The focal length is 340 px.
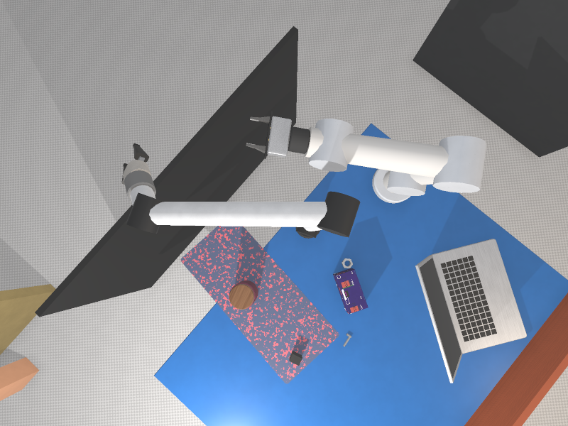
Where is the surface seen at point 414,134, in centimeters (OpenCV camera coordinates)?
(70.7, -42.6, 185.4)

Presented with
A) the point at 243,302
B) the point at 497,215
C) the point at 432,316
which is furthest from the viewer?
the point at 497,215

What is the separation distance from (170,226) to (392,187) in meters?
0.88

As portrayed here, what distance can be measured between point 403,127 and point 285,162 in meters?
0.67

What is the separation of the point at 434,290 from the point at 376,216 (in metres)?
0.30

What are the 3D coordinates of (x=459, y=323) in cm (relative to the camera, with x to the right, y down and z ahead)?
(58.0, 36.6, 113.3)

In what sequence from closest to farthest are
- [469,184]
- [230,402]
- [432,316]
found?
[469,184]
[432,316]
[230,402]

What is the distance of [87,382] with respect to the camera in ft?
5.78

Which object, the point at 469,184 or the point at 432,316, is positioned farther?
the point at 432,316

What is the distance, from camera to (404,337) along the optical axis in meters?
1.15

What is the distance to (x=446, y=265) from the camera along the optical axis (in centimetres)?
115.5

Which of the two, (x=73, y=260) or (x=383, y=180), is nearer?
(x=383, y=180)

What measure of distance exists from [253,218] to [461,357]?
0.87 meters

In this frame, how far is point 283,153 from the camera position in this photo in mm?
941

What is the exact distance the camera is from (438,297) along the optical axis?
1.07 metres

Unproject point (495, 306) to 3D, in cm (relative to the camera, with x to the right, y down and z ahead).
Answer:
(70.2, 31.0, 113.6)

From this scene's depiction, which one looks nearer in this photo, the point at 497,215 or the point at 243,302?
the point at 243,302

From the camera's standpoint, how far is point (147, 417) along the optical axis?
173.4 centimetres

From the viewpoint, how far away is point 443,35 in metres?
1.61

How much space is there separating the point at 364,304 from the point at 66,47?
7.016 ft

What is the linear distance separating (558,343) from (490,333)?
17.7 cm

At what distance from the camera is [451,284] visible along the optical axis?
1.15 metres

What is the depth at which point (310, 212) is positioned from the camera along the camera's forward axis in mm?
673
